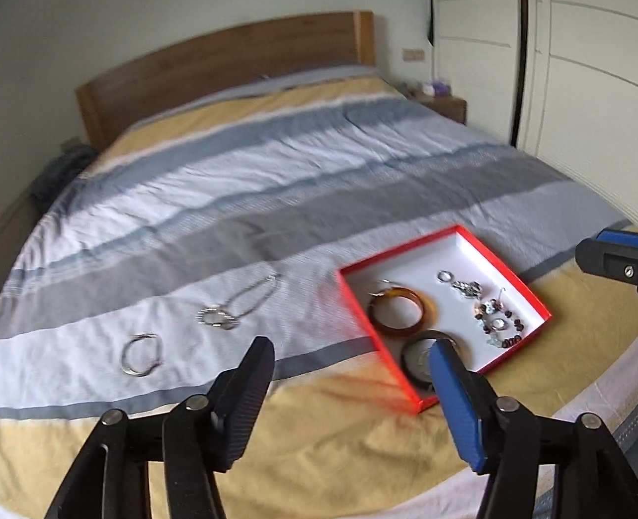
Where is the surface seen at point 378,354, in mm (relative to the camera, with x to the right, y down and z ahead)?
(68, 109, 336)

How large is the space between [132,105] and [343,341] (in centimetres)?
184.0

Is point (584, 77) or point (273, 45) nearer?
point (584, 77)

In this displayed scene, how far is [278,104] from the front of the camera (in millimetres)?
1277

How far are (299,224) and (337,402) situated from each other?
0.34m

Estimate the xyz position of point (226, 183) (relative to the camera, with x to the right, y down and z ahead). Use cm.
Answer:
(-23.4, -18.8, 72.9)

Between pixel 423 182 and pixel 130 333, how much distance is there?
61.7cm

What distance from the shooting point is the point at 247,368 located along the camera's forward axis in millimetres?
98

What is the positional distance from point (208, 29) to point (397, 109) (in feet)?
3.95

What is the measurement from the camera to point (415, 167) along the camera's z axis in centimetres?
66.8

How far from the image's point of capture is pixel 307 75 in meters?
1.41

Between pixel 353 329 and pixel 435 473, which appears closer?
pixel 435 473

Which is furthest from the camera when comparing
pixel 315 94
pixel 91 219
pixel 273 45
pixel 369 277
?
pixel 273 45

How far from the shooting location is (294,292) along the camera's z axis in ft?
1.39

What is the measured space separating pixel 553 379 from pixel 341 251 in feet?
1.16

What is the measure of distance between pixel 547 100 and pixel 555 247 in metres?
1.19

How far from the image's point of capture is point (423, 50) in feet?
5.53

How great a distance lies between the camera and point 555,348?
0.939 feet

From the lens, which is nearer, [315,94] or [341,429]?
[341,429]

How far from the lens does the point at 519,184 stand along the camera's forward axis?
56.9cm

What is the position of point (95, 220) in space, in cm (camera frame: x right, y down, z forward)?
(-68.5, -11.9, 74.7)

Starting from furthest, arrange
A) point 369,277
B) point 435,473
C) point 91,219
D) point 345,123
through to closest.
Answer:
point 345,123, point 91,219, point 369,277, point 435,473

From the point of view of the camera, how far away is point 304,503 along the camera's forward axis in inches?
8.57
